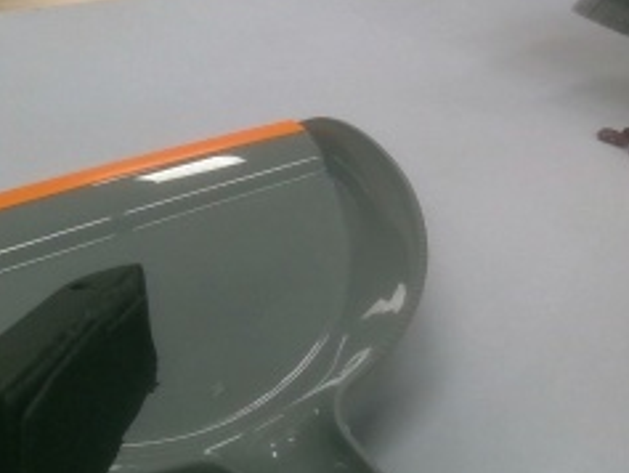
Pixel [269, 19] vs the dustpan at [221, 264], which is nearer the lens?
the dustpan at [221, 264]

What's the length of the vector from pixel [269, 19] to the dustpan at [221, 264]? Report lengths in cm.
around 20.1 centimeters

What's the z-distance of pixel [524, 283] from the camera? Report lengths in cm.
around 20.8 centimeters

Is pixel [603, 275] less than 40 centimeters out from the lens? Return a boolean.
true

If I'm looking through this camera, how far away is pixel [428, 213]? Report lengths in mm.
around 233 millimeters

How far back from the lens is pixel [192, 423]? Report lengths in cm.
around 15.9 centimeters

